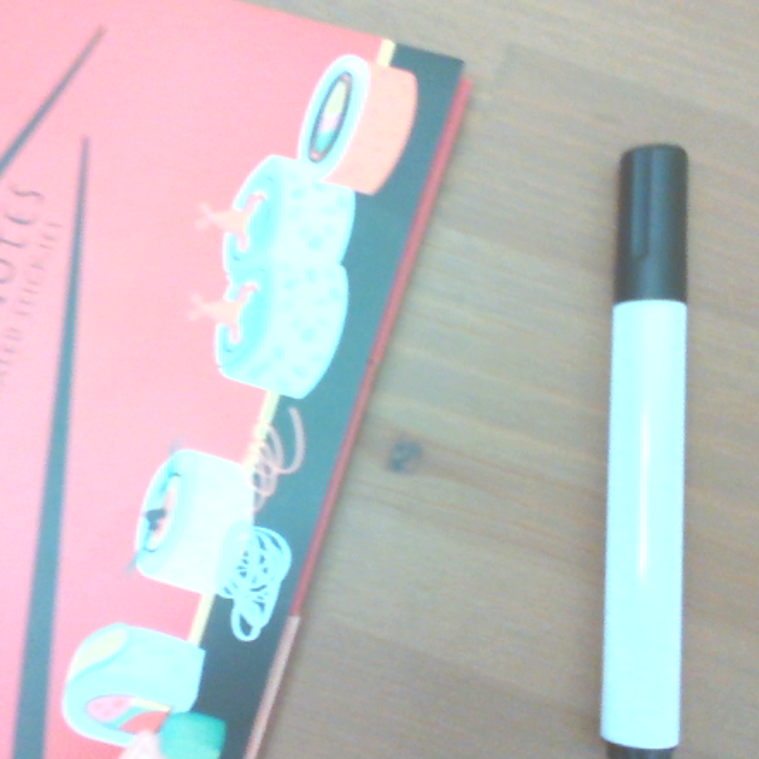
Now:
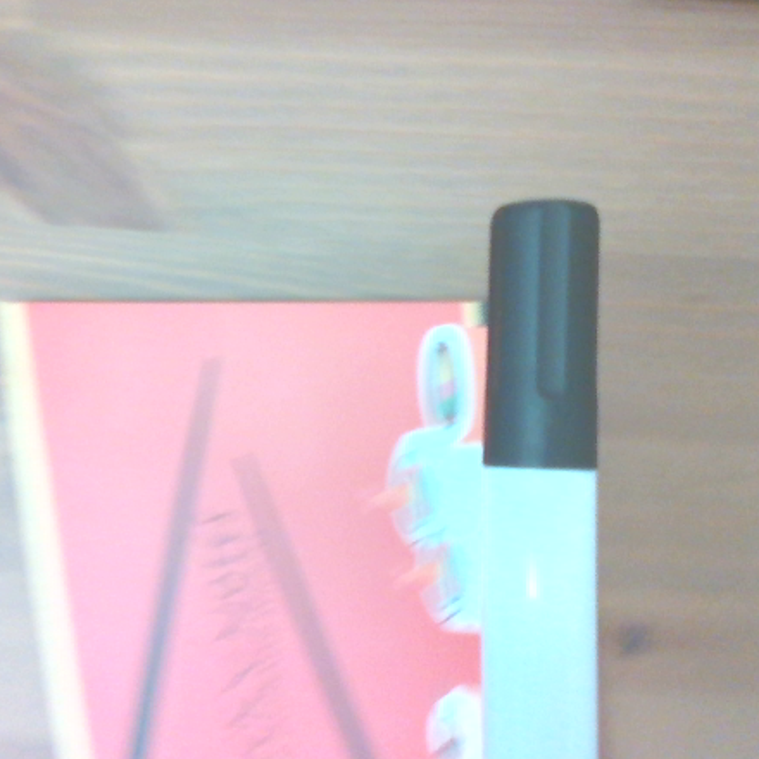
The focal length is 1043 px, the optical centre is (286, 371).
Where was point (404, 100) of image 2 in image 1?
out of view
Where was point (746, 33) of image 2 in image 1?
out of view
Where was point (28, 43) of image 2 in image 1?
out of view
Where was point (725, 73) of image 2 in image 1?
out of view
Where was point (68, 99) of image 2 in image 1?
out of view
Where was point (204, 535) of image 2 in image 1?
[14, 216]
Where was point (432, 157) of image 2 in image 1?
out of view
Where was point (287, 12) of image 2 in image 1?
out of view
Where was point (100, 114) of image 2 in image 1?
out of view
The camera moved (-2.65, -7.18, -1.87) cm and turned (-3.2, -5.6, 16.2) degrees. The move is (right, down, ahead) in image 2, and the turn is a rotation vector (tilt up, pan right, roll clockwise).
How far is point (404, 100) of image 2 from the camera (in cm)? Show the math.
Match in image 1: out of view, so can't triangulate
Depth by eye: about 24.5 cm
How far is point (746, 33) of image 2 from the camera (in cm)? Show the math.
Match in image 1: out of view, so can't triangulate
Depth by eye: about 23.8 cm
